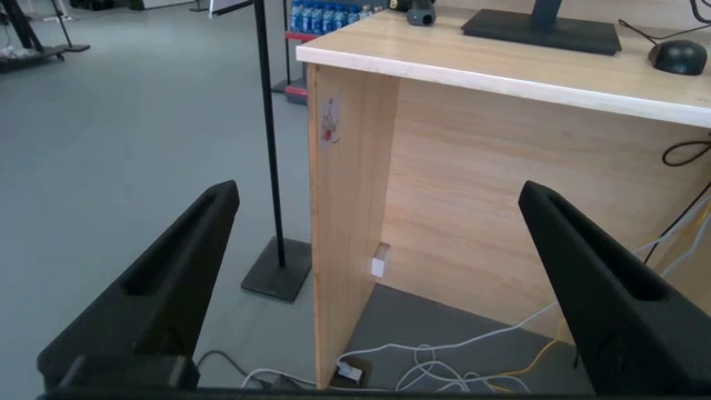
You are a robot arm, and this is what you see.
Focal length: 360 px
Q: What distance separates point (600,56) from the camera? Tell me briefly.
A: The range from the camera to point (600,56) is 51 centimeters.
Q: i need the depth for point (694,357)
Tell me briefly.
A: Measured from the camera, point (694,357) is 7 centimeters away.
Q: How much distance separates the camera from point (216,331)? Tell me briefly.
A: The distance between the lens and point (216,331) is 123 centimeters.
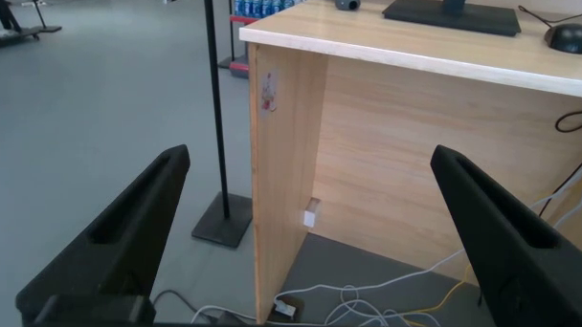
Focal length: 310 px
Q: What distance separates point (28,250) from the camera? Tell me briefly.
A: The range from the camera to point (28,250) is 130 centimeters.
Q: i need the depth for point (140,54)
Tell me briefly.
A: Measured from the camera, point (140,54) is 281 centimeters away.
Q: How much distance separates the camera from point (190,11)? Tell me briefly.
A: The distance between the lens and point (190,11) is 371 centimeters.
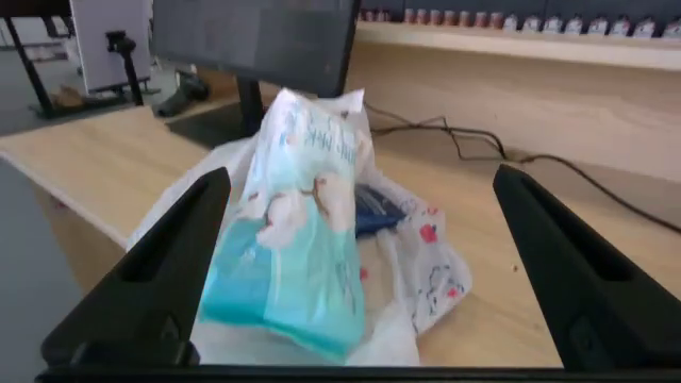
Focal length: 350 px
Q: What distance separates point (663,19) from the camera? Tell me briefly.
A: The range from the camera to point (663,19) is 156 centimeters.
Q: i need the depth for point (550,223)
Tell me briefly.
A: Measured from the camera, point (550,223) is 9 centimeters away.
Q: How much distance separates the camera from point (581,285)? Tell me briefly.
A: The distance between the lens and point (581,285) is 8 centimeters.
